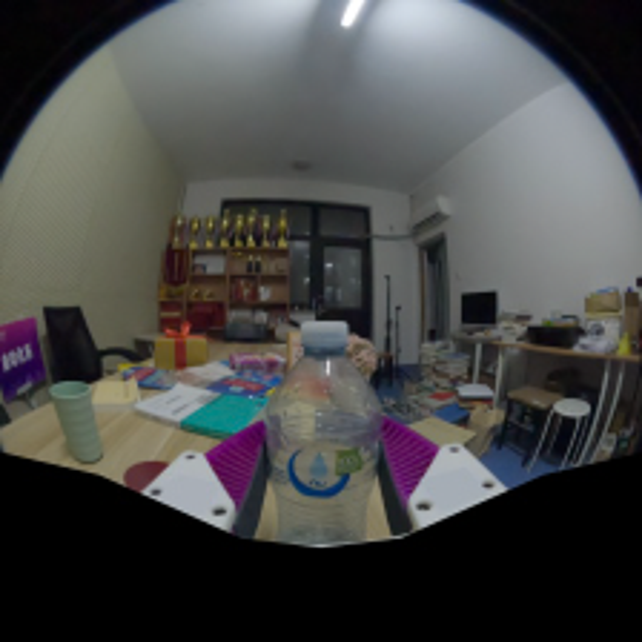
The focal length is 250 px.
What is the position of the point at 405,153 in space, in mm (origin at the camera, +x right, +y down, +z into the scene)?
(1090, -2185, 2617)

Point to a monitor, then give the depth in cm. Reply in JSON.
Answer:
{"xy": [480, 308], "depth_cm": 236.1}

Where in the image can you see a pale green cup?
(78, 419)

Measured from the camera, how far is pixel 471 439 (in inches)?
34.13

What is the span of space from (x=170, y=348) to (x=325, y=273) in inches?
123.48

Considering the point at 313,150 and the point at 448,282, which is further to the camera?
the point at 448,282

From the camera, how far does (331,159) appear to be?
290.2cm

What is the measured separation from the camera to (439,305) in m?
3.559

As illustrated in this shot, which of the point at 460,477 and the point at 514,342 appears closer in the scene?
the point at 460,477

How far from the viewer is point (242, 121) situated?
1946 millimetres

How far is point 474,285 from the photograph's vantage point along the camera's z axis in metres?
2.504

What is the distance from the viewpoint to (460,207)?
8.526ft

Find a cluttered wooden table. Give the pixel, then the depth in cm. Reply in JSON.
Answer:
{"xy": [144, 460], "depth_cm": 24.8}

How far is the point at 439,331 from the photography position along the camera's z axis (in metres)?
3.563

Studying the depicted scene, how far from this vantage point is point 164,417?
0.391 meters

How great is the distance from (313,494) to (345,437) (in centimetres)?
3.4

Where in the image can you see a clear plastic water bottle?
[325,437]

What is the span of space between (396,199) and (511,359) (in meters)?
3.195

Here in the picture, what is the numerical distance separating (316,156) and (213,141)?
1.375 m

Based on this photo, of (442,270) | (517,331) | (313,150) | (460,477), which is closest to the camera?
(460,477)

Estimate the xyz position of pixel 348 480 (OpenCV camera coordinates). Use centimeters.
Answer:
(1.2, 7.2, 9.5)
